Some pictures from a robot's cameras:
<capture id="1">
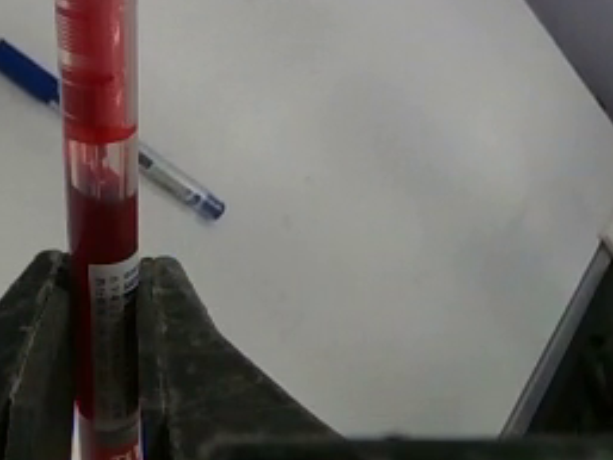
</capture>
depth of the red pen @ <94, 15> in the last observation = 4 inches
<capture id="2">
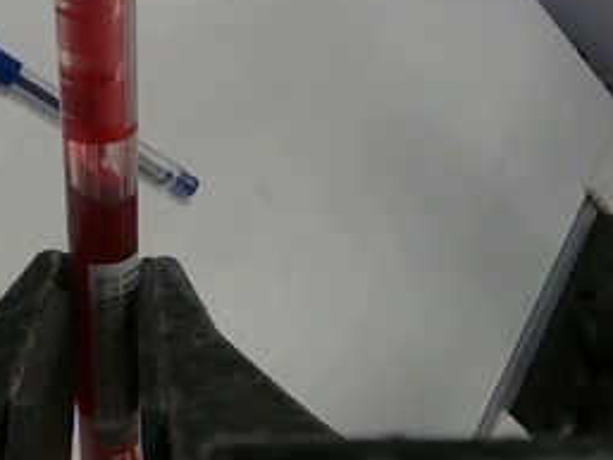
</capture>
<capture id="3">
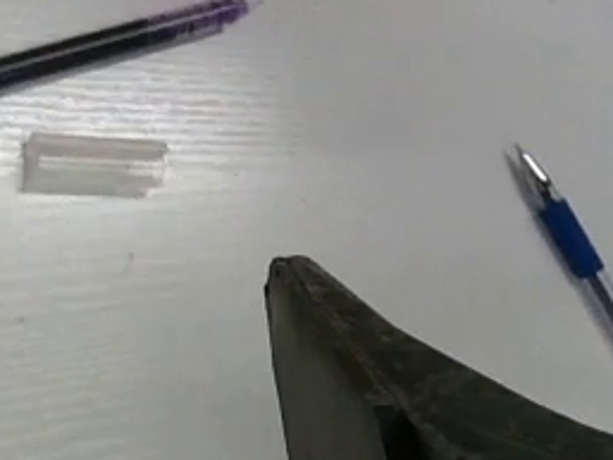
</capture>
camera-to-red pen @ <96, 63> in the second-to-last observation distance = 4 inches
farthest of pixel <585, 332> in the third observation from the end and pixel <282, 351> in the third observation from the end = Pixel <585, 332> in the third observation from the end
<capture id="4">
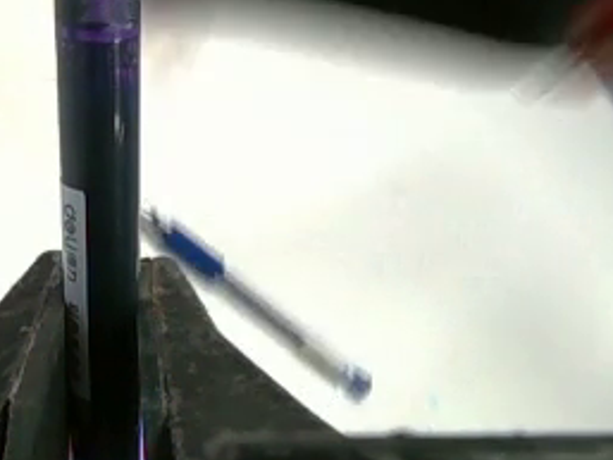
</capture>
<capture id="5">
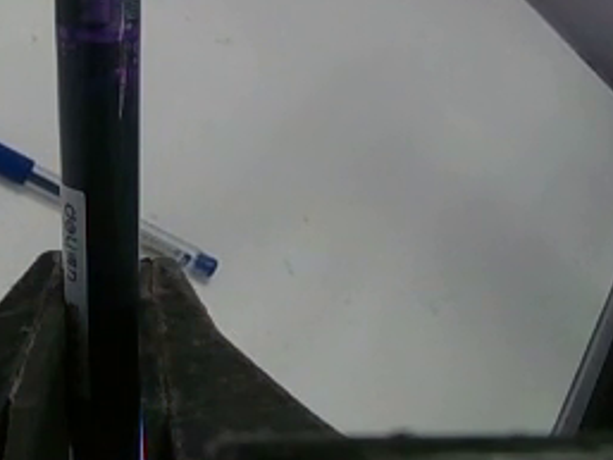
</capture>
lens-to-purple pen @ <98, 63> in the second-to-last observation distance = 4 inches
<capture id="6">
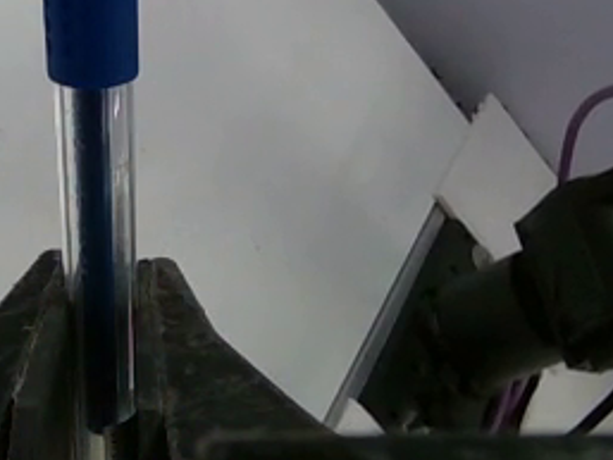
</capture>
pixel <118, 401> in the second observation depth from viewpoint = 5 inches
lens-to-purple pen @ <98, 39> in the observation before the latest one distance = 4 inches
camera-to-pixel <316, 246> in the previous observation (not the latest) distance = 17 inches
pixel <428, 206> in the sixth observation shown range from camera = 25 inches
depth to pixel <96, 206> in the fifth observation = 4 inches
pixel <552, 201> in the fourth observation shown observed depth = 24 inches
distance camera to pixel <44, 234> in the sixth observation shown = 14 inches
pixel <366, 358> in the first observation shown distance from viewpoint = 16 inches
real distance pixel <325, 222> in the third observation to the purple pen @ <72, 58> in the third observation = 4 inches
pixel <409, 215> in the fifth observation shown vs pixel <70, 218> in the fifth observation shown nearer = Pixel <70, 218> in the fifth observation shown
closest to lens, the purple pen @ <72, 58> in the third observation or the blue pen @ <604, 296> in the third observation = The purple pen
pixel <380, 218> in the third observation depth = 13 inches
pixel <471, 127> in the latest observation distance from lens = 29 inches
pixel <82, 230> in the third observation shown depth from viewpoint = 10 inches
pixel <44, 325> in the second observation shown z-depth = 4 inches
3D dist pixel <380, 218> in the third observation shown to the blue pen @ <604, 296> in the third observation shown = 4 inches
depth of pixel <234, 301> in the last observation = 17 inches
